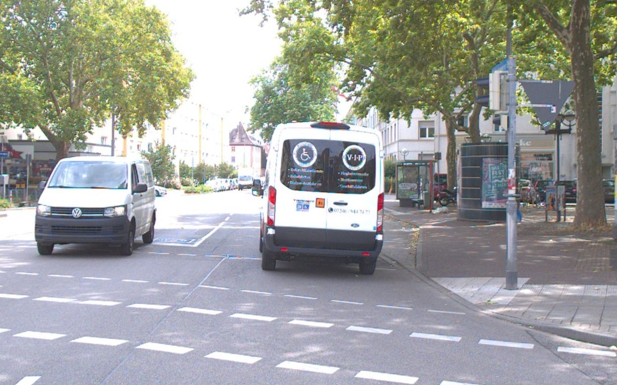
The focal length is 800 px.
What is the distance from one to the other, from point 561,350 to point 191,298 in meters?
4.65

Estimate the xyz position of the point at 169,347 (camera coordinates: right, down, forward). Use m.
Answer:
(-1.26, 1.34, 7.19)

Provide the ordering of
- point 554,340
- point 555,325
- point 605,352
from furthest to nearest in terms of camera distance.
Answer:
point 555,325 → point 554,340 → point 605,352

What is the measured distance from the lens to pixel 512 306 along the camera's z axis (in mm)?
10557

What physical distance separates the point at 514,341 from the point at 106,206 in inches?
382

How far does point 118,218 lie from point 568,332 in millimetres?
9613

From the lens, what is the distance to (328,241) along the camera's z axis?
41.6ft

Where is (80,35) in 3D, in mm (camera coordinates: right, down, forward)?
(-15286, -10092, 53035)

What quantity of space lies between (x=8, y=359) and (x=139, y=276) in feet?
19.7

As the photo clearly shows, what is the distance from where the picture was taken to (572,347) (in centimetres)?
795

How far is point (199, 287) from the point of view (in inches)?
443

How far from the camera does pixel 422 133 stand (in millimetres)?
79459

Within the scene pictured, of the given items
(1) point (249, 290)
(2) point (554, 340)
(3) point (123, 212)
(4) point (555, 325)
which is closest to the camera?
(2) point (554, 340)

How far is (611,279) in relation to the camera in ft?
41.9

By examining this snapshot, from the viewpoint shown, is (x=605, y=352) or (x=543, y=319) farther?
(x=543, y=319)

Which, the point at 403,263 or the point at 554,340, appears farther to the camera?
the point at 403,263

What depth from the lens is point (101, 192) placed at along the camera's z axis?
1602cm

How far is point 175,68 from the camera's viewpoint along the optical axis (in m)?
52.3

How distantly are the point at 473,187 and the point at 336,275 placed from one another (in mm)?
16549

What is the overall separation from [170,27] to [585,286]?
45813 millimetres

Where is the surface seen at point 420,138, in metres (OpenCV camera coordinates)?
(10.64, -4.93, 76.25)

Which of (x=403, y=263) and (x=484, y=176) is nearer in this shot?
(x=403, y=263)

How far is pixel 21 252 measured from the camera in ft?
53.8
